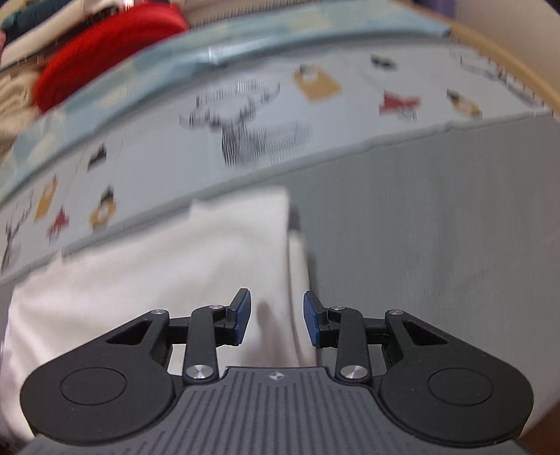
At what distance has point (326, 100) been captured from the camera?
0.371m

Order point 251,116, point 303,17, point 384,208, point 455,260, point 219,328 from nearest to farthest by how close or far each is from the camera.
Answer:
1. point 219,328
2. point 455,260
3. point 384,208
4. point 251,116
5. point 303,17

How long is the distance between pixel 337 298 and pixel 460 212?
166mm

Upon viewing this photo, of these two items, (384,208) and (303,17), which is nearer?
(384,208)

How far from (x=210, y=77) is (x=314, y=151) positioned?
0.372 m

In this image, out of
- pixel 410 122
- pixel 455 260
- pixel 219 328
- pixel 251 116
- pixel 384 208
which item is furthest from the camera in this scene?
pixel 251 116

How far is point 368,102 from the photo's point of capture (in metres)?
0.353

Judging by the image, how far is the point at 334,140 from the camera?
12.59 inches

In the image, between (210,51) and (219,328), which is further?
(210,51)

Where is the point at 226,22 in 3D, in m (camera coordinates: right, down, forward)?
(-0.157, -0.657, 0.604)

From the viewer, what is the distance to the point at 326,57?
0.459 metres

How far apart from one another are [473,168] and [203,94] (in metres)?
0.489

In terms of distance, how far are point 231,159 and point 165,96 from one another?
34.5cm

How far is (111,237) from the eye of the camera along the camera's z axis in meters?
0.311

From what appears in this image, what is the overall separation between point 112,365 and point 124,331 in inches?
0.91

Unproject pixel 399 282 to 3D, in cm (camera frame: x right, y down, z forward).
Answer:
(10.9, 4.2, 21.4)

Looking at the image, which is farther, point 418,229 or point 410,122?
point 410,122

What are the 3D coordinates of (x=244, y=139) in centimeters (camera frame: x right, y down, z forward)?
(-4.6, -13.6, 35.4)

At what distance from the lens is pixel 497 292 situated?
0.182 meters

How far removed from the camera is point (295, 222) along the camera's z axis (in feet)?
0.877

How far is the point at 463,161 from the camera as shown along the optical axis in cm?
26.6

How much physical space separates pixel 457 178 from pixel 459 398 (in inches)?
11.64

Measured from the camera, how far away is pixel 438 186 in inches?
10.04
